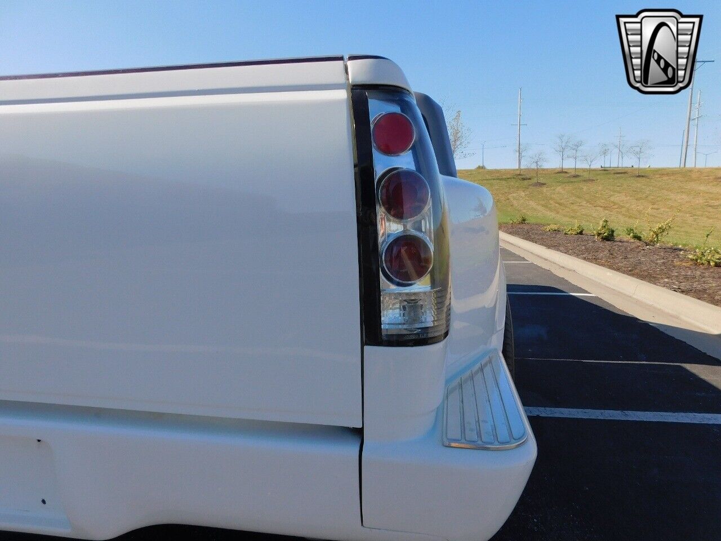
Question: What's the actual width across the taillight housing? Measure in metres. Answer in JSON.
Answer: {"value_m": 0.153}

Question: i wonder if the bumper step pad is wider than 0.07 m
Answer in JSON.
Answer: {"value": true}

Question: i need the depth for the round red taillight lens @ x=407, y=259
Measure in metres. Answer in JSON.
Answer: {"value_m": 1.134}

